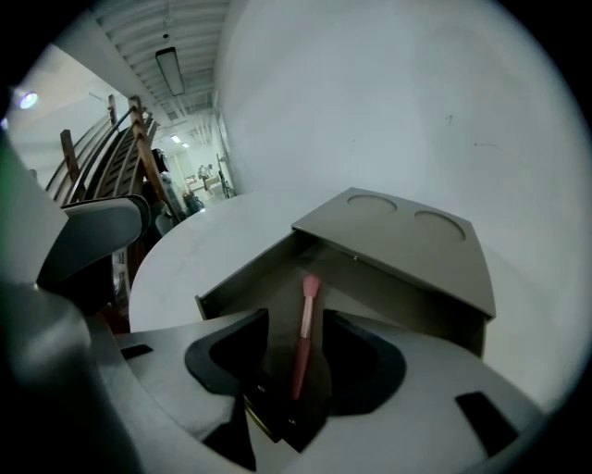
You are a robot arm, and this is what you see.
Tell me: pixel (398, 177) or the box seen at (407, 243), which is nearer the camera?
box seen at (407, 243)
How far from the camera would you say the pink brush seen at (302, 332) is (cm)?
11.2
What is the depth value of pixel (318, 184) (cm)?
55.2
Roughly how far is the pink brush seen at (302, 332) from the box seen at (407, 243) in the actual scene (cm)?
13.9
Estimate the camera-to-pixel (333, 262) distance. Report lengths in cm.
18.1
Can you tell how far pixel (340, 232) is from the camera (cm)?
15.7
